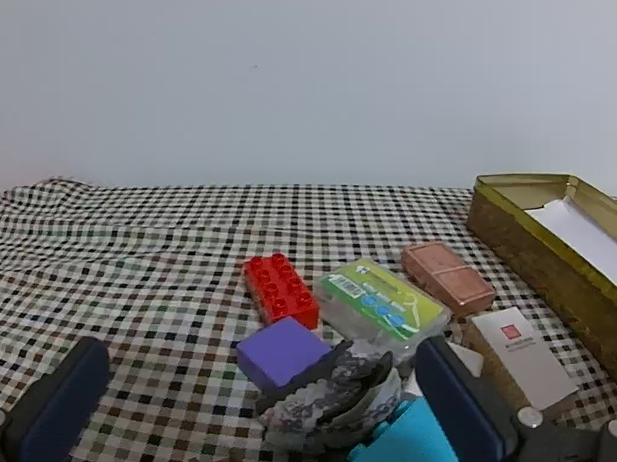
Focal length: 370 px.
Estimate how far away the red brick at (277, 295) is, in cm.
24.4
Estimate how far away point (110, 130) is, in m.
0.40
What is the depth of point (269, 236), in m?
0.33
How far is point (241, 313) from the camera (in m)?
0.24
